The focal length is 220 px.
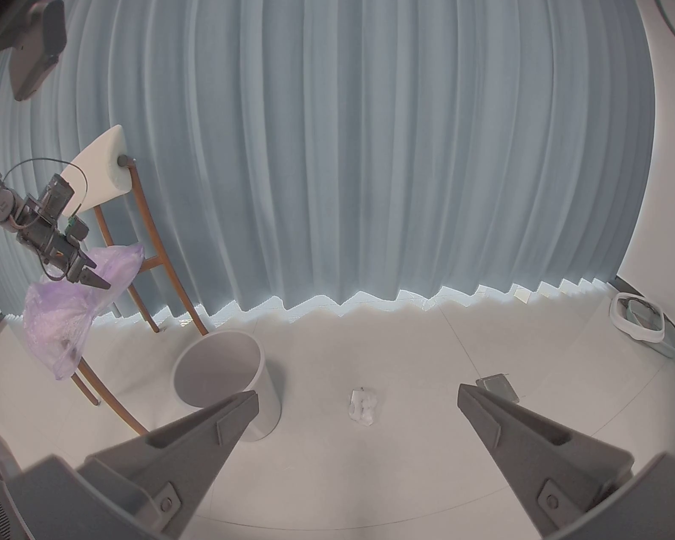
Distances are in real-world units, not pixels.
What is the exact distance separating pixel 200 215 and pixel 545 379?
130.7 centimetres

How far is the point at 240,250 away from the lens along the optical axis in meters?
0.787

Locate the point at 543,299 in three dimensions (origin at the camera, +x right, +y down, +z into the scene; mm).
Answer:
(984, 125, 788)

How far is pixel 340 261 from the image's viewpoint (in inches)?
31.83

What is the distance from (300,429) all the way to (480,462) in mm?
465

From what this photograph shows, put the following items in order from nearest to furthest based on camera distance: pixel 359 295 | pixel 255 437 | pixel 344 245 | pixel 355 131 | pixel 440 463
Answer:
1. pixel 440 463
2. pixel 255 437
3. pixel 355 131
4. pixel 344 245
5. pixel 359 295

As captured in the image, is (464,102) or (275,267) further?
(275,267)

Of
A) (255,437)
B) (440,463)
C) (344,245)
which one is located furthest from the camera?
(344,245)

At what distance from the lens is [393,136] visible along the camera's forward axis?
601mm

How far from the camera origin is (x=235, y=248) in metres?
0.774

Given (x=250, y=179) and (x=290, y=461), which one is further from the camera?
(x=250, y=179)

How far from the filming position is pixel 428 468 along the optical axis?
0.367 metres

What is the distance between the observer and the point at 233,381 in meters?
0.579

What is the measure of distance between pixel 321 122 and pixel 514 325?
991 millimetres

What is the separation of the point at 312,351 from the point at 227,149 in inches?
28.09

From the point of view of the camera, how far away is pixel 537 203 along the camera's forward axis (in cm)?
63.1

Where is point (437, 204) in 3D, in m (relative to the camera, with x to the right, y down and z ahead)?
(0.339, -0.230, 0.702)

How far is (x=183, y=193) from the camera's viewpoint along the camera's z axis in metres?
0.667

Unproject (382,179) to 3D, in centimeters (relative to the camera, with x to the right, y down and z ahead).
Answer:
(14.0, -29.5, 68.4)

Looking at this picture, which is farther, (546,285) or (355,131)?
(546,285)

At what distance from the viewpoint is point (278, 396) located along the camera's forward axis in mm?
589

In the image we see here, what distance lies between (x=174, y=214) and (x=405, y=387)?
0.934m

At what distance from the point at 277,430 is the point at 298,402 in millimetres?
98
